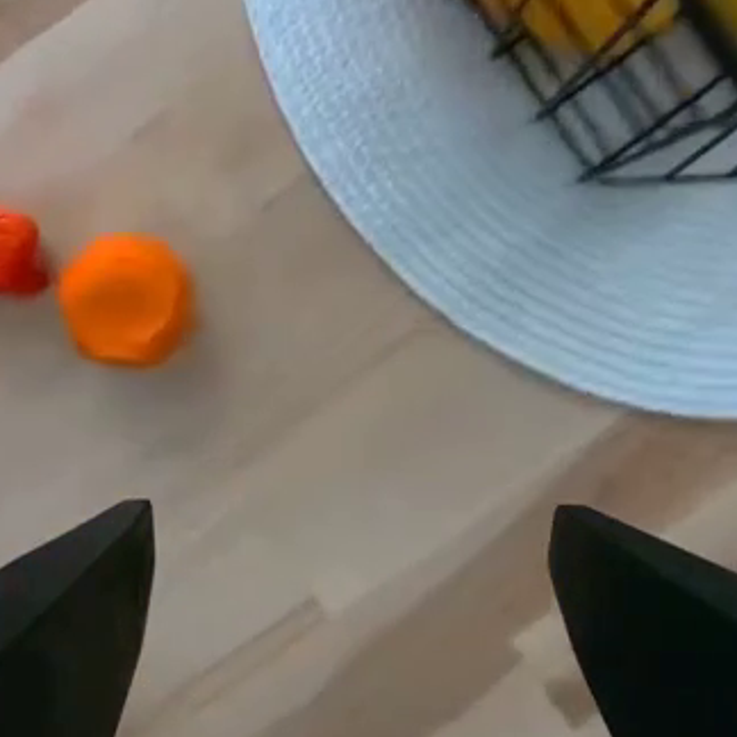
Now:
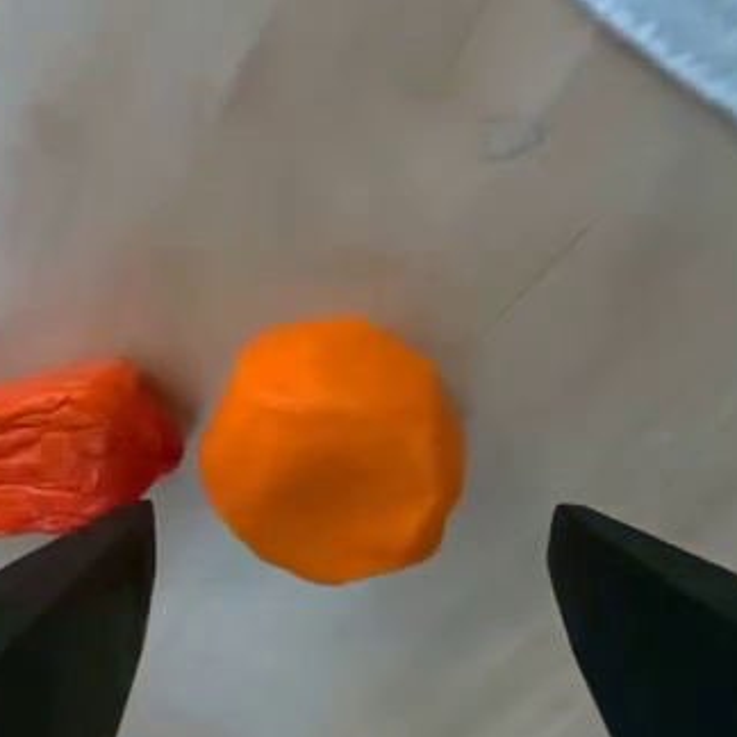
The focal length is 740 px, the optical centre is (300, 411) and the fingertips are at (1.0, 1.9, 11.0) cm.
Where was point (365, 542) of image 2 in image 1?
[127, 336]
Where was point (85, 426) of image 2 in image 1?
[10, 232]
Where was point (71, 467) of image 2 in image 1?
out of view
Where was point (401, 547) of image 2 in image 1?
[144, 343]
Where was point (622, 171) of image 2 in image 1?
[301, 231]
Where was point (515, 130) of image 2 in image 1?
[260, 200]
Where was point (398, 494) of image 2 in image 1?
[151, 311]
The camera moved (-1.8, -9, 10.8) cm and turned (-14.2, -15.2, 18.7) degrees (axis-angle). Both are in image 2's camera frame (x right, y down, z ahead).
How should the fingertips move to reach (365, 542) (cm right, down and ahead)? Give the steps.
In image 1: (127, 336)
Lens distortion: small
Corrected for the turn = (127, 336) rotated by (14.2, 15.2, -18.7) degrees = (275, 180)
Parallax in y = 180 - 542 = -362 px
Pixels from centre = 180 - 411 = -231 px
Depth = (focal length * move down - pixels from centre * move ahead) / parallax = (740 * (-9) - (-231) * 10.8) / (-362) = (-6660 - (-2494.8)) / (-362) = -4165.2 / (-362) = 11.5 cm
Right of the camera = (x - centre x) * depth / focal length = (365 - 300) * 11.5 / 740 = 1.0 cm
Down from the camera = (y - centre y) * depth / focal length = (542 - 411) * 11.5 / 740 = 2.0 cm
Offset = (right, down, depth) - fingertips = (1.0, 2.0, 11.5) - (1.0, 1.9, 11.0) = (0.0, 0.1, 0.5) cm
Between the fingers? yes
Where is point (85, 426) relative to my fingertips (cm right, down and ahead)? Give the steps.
In image 1: (10, 232)
Lens distortion: small
Corrected for the turn = (10, 232) rotated by (14.2, 15.2, -18.7) degrees = (133, 122)
Parallax in y = 122 - 426 = -304 px
Pixels from centre = 122 - 411 = -289 px
Depth = (focal length * move down - pixels from centre * move ahead) / parallax = (740 * (-9) - (-289) * 10.8) / (-304) = (-6660 - (-3121.2)) / (-304) = -3538.8 / (-304) = 11.6 cm
Right of the camera = (x - centre x) * depth / focal length = (85 - 300) * 11.6 / 740 = -3.4 cm
Down from the camera = (y - centre y) * depth / focal length = (426 - 411) * 11.6 / 740 = 0.2 cm
Offset = (right, down, depth) - fingertips = (-3.4, 0.2, 11.6) - (1.0, 1.9, 11.0) = (-4.4, -1.7, 0.6) cm
Between the fingers? maybe
